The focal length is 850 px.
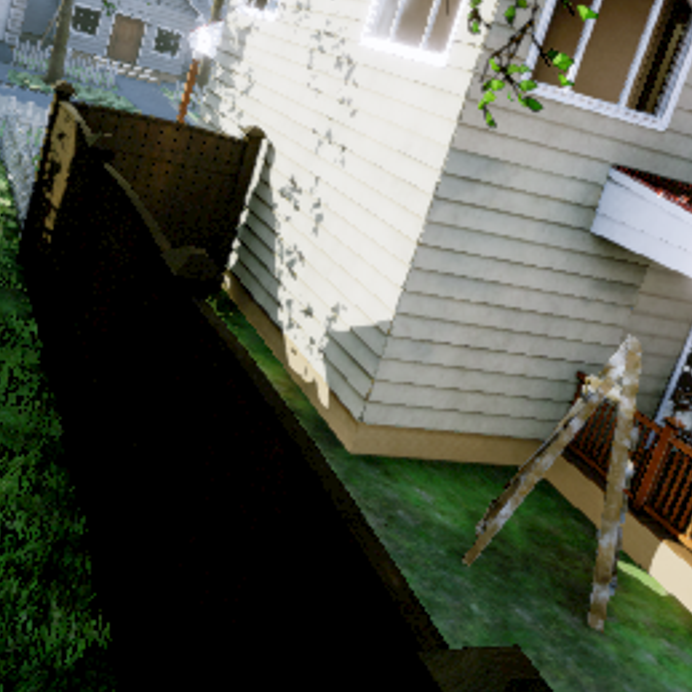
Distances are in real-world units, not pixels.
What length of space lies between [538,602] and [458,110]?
14.6 feet

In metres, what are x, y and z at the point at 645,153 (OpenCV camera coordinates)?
(3.17, -2.13, 9.30)

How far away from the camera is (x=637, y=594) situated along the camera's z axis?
28.4ft

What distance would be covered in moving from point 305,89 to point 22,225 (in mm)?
4777

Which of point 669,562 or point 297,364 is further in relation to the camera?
point 297,364

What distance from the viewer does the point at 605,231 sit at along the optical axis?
9.23 meters

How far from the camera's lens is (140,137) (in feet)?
37.0

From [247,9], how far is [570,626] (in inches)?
409

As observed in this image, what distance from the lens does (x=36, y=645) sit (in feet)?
18.1

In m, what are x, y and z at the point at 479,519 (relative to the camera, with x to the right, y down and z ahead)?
(1.25, 1.60, 8.97)

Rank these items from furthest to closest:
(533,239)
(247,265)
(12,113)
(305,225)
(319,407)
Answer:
(12,113) → (247,265) → (305,225) → (319,407) → (533,239)

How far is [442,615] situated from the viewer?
731 cm

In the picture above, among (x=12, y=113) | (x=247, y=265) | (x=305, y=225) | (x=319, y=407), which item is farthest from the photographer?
(x=12, y=113)

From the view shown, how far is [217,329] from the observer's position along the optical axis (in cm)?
468

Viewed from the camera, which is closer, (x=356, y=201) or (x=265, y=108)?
(x=356, y=201)

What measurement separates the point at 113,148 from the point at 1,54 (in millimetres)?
26803

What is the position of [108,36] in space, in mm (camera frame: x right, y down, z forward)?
(-11189, -14614, 37391)

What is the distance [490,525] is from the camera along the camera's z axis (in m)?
7.94

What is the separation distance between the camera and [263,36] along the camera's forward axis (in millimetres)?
12800

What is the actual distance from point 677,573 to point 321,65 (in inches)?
274

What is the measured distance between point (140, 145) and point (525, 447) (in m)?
6.28

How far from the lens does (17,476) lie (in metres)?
6.71
